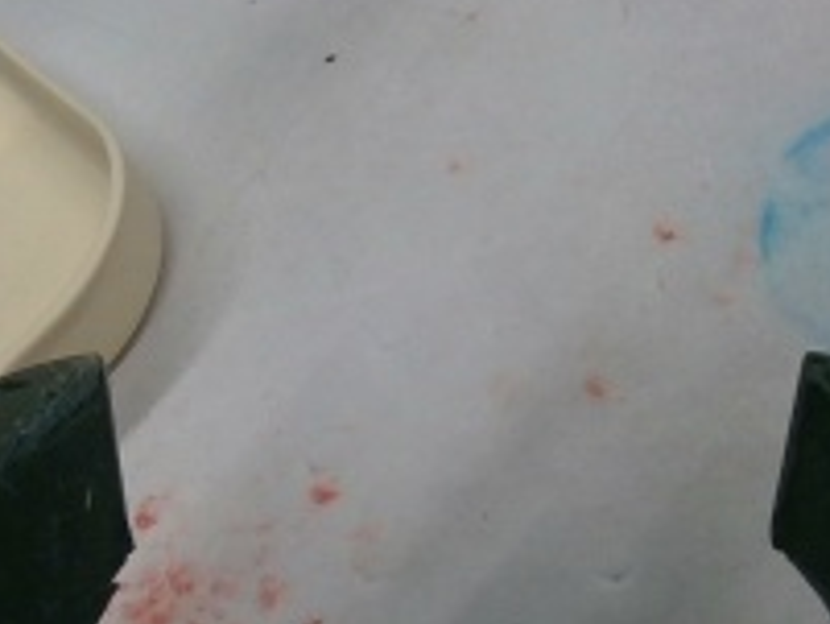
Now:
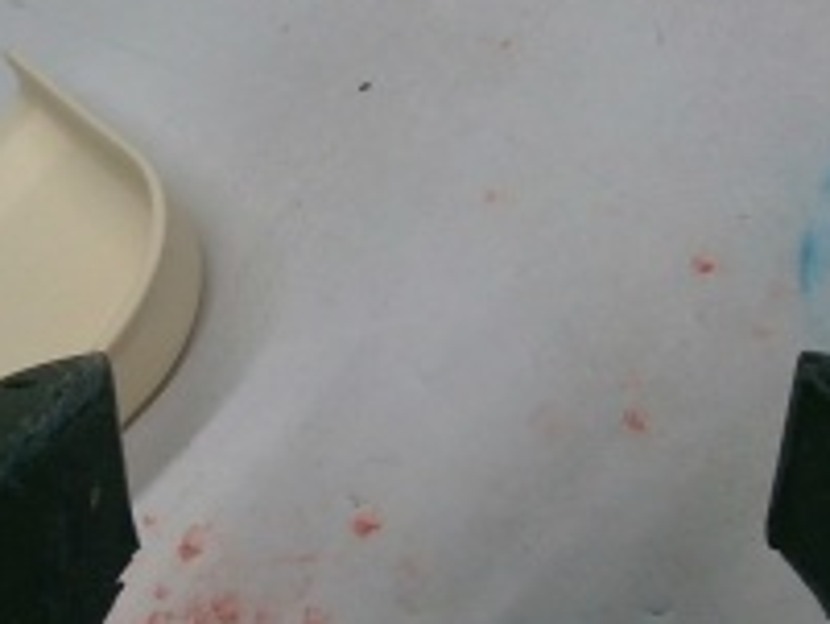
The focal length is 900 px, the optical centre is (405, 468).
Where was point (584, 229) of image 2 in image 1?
[547, 198]
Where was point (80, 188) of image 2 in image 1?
[41, 158]
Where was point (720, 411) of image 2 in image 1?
[680, 377]
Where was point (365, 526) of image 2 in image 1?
[324, 494]
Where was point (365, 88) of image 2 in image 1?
[331, 60]
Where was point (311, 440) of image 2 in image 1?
[271, 409]
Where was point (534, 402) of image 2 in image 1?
[495, 370]
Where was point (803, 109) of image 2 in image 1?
[765, 80]
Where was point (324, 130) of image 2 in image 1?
[288, 101]
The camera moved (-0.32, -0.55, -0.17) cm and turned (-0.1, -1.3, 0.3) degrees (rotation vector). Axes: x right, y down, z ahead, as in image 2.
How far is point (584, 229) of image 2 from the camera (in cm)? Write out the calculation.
In image 1: (547, 198)
Lens distortion: small
Corrected for the turn = (547, 198) rotated by (0.1, 1.3, -0.3) degrees = (567, 194)
Disparity in y = 194 - 229 = -35 px
Pixels from centre = 194 - 468 = -274 px
Depth = (focal length * move down - pixels from centre * move ahead) / disparity = (900 * (-0.55) - (-274) * (-0.17)) / (-35) = (-495 - 46.58) / (-35) = -541.58 / (-35) = 15.5 cm
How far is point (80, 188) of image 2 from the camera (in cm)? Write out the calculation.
In image 1: (41, 158)
Lens distortion: small
Corrected for the turn = (41, 158) rotated by (0.1, 1.3, -0.3) degrees = (63, 161)
Disparity in y = 161 - 188 = -27 px
Pixels from centre = 161 - 468 = -307 px
Depth = (focal length * move down - pixels from centre * move ahead) / disparity = (900 * (-0.55) - (-307) * (-0.17)) / (-27) = (-495 - 52.19) / (-27) = -547.19 / (-27) = 20.3 cm
